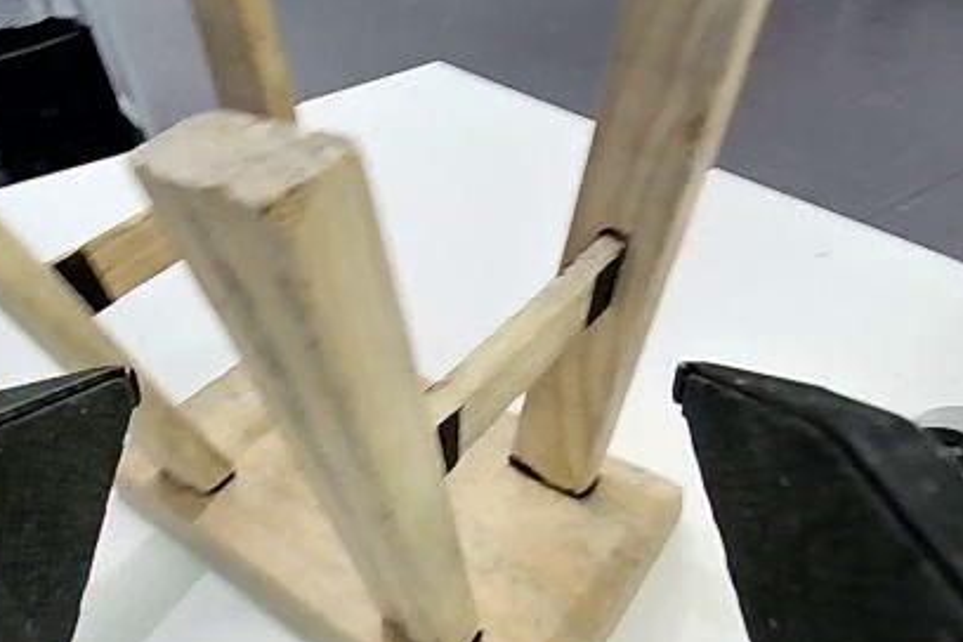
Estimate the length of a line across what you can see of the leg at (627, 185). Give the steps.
Real span ~ 3.2 cm
Opposite edges: (585, 171), (693, 207)
Span in the image = sqrt((693 - 585)**2 + (207 - 171)**2) = 114 px
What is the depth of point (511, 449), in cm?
31.9
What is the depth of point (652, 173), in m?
0.198
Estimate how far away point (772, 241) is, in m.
0.469
